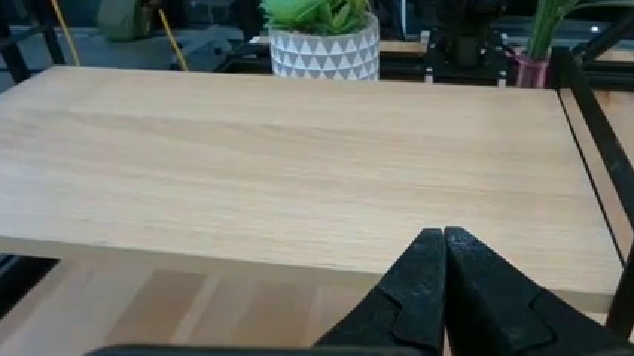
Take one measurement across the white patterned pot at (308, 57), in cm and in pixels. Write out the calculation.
True span ≈ 12.5 cm
Opposite edges: (271, 46), (378, 46)
Span in pixels = 378 - 271 = 107 px
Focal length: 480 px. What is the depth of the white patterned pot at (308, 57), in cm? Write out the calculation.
Depth = focal length × true span / span in pixels = 480 × 12.5 / 107 = 56.1 cm
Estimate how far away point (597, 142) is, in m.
0.23
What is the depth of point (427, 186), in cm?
25.4
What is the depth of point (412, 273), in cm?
8.1
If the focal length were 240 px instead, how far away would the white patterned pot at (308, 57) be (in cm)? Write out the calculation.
Depth = focal length × true span / span in pixels = 240 × 12.5 / 107 = 28.0 cm
